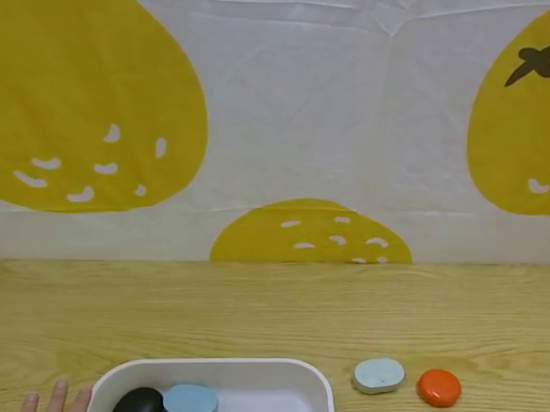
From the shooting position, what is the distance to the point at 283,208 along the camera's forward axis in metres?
0.65

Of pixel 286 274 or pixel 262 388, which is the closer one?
pixel 262 388

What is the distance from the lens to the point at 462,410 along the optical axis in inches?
20.64

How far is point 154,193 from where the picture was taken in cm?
63.8

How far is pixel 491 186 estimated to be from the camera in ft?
1.99

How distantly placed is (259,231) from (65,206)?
0.25 metres

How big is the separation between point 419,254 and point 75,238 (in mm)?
490

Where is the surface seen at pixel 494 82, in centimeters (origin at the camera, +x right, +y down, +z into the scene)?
(22.6, -14.0, 51.2)

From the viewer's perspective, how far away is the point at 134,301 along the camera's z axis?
66.5 cm

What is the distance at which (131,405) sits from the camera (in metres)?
0.51

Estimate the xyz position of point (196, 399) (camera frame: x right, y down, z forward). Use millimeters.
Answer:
(-88, 237, 516)

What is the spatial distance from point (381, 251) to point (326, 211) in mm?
119

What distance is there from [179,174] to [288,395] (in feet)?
1.05

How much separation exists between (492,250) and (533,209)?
0.10 metres

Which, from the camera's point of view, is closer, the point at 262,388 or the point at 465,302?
the point at 262,388

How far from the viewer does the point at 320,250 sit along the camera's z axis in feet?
2.29

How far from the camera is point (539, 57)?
487mm

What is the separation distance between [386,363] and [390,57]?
0.37 m

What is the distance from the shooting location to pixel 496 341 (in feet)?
1.96

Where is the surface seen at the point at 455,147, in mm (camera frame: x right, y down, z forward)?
(213, -75, 576)
